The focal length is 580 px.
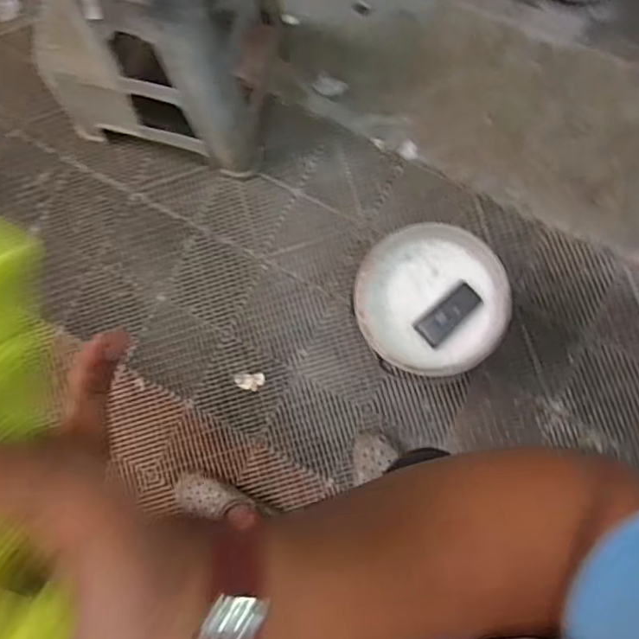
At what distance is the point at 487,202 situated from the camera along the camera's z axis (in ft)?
4.828

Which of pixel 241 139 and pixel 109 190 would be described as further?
pixel 109 190

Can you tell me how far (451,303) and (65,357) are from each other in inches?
39.03

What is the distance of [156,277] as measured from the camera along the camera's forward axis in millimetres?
1525

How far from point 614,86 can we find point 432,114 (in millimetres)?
448

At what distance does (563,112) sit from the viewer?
4.863 ft

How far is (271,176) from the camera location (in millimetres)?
1494

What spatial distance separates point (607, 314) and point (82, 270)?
4.344ft

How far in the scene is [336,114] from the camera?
1.544 m

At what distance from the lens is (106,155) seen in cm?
155.9

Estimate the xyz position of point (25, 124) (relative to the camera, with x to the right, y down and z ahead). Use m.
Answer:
(-0.800, -0.531, 1.582)

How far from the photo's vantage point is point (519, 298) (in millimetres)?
1433

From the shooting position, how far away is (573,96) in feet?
4.883

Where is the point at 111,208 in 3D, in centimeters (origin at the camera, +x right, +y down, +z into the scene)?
(-55.1, -29.2, 153.7)

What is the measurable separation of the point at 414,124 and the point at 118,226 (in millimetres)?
827

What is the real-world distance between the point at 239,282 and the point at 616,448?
0.997 m

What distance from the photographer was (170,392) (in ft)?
4.859

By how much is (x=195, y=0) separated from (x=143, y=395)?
91.1 cm

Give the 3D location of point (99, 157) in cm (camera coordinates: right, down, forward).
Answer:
(-58.9, -43.3, 156.0)
